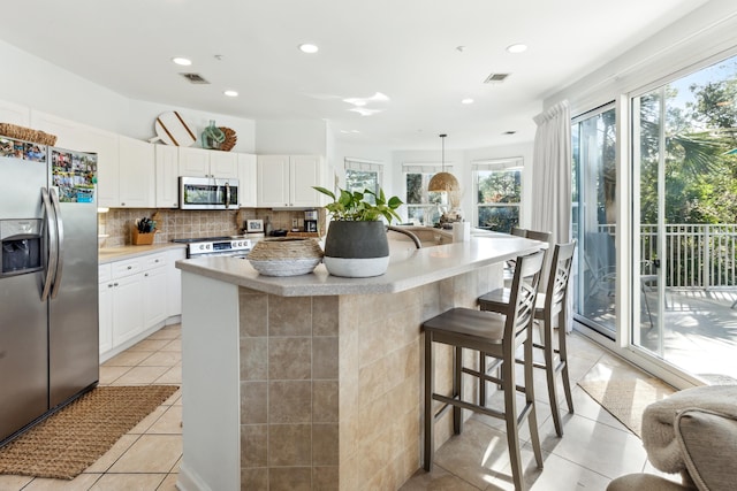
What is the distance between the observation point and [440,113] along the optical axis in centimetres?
554

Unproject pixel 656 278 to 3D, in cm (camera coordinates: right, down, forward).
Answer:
(234, 27, 332)

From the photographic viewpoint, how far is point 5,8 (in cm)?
270

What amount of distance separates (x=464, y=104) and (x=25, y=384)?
4897 mm

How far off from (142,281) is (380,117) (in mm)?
3647

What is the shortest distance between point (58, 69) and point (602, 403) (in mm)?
5240

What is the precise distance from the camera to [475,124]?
628cm

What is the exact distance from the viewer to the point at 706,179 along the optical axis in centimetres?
280

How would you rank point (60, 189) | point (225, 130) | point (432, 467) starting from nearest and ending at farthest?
point (432, 467) < point (60, 189) < point (225, 130)

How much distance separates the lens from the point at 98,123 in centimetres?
423

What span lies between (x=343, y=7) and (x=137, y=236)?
343 cm

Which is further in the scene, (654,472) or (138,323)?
(138,323)

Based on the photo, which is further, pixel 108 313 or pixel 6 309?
pixel 108 313

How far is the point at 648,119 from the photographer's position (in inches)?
132

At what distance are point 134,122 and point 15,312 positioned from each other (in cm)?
313

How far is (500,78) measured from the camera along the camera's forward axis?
4090 mm

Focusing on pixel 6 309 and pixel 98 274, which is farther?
pixel 98 274

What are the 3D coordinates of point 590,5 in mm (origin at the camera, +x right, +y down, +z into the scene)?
(1428, -1550, 2631)

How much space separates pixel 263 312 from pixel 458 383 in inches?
50.2

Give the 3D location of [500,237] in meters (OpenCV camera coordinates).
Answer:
(1.09, -0.07, 3.39)

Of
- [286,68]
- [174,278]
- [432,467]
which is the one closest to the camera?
[432,467]

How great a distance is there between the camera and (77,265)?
109 inches

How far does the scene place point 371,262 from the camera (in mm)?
1460
